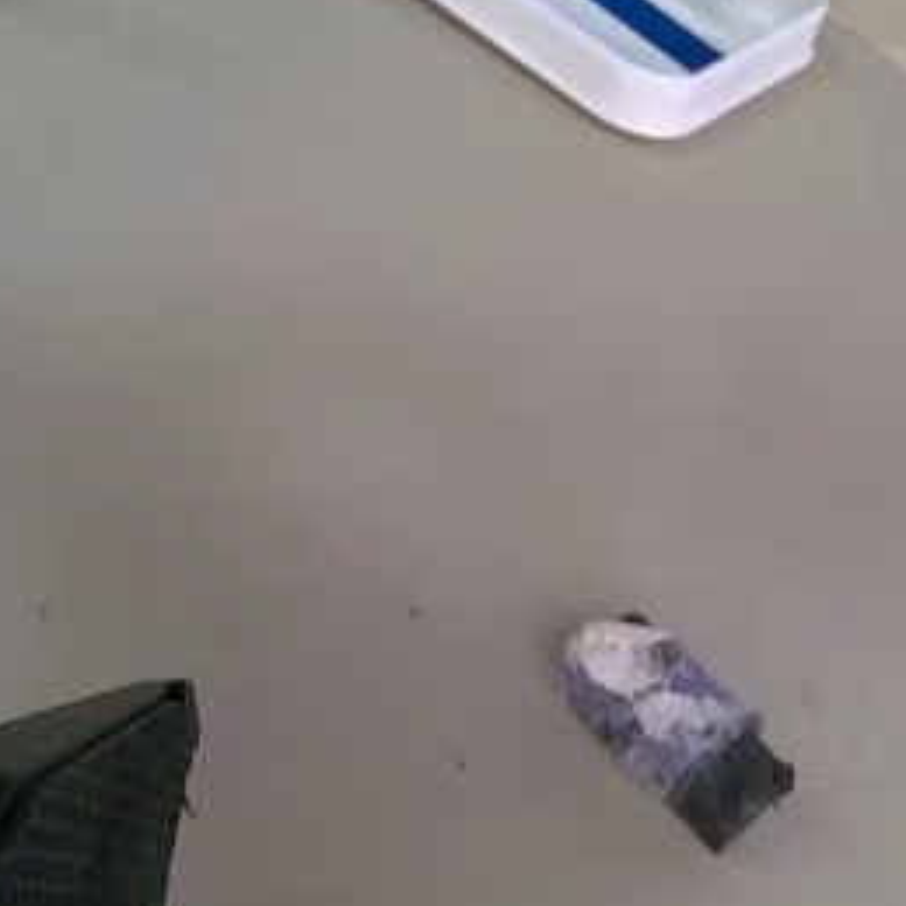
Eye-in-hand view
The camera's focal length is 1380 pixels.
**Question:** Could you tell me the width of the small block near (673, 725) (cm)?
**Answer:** 2.1 cm

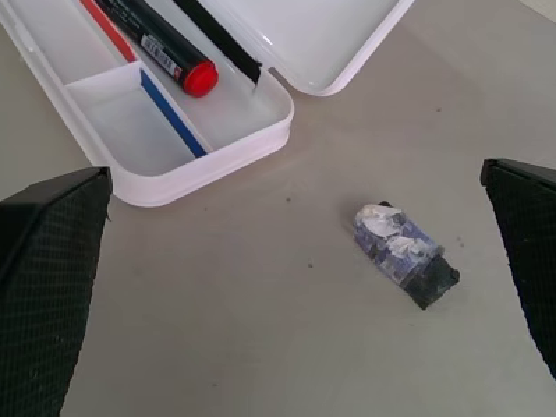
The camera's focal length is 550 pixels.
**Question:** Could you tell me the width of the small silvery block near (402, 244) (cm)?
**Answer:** 2.2 cm

